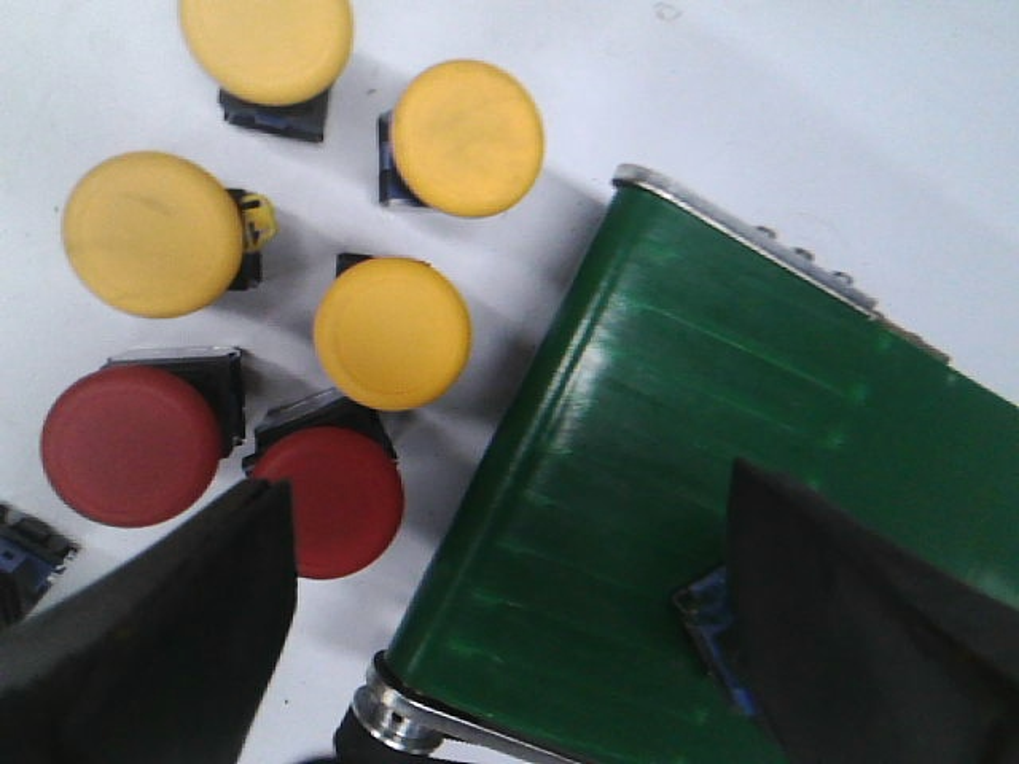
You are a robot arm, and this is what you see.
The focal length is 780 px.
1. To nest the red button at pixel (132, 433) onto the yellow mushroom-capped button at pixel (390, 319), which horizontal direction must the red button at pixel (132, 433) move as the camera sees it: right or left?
Right
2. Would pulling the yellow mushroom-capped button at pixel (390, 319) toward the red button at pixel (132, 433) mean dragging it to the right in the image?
No
